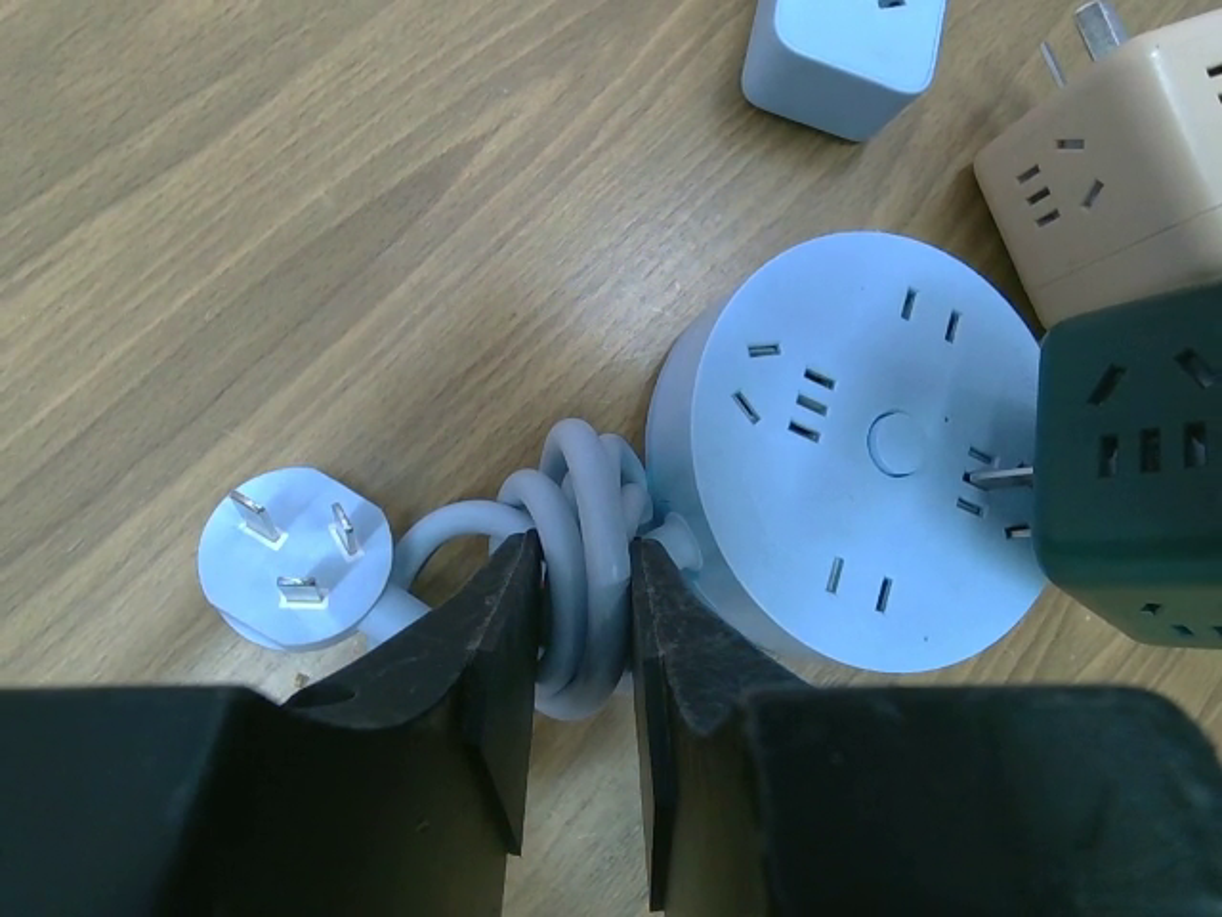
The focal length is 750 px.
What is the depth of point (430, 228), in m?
0.183
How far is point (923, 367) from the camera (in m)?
0.169
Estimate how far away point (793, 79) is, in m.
0.187
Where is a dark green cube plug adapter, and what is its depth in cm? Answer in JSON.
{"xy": [1127, 526], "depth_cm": 12.4}
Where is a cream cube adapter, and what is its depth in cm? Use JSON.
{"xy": [1100, 186], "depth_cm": 17.8}
